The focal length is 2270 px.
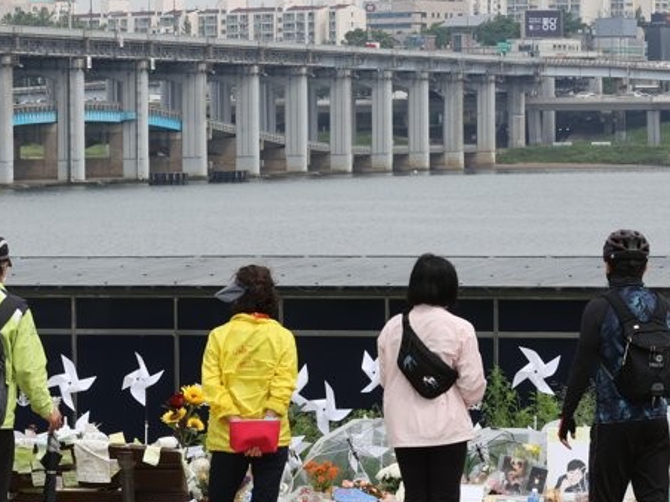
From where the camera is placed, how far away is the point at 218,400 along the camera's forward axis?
433 inches

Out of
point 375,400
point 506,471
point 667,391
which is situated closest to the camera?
point 667,391

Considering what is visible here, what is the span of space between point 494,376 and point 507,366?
1396 millimetres

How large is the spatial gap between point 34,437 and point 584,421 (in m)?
5.43

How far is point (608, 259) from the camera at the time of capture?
1079cm

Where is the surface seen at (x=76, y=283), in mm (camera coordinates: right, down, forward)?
(-2602, 328, 22817)

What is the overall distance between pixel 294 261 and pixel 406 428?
1533 cm

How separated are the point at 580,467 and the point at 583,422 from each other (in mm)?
2854

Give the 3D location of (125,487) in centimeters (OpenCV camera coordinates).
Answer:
(-112, 127, 1208)

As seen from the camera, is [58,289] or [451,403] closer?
[451,403]

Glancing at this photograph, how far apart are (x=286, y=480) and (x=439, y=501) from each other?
4344mm

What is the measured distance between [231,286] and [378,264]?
13402 millimetres

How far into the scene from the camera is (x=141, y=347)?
22623 mm

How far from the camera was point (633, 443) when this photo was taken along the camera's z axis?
1074 cm

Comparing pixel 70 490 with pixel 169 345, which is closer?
pixel 70 490

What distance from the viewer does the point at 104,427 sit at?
2240cm

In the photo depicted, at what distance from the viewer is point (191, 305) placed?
22512 mm

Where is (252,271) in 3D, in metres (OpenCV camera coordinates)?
(-0.40, 0.10, 10.96)

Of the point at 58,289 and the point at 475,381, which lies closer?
the point at 475,381

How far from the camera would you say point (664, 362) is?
34.9 ft

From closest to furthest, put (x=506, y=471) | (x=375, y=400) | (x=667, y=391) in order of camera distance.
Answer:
(x=667, y=391)
(x=506, y=471)
(x=375, y=400)

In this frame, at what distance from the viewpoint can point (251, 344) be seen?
11.0 m

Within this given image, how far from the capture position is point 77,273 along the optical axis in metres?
23.9
